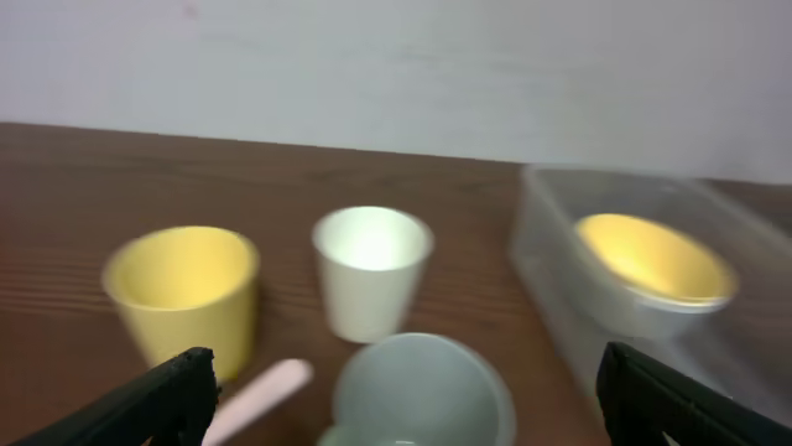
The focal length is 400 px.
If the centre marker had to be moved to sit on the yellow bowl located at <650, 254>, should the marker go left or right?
Right
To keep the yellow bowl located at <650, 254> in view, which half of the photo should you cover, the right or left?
Left
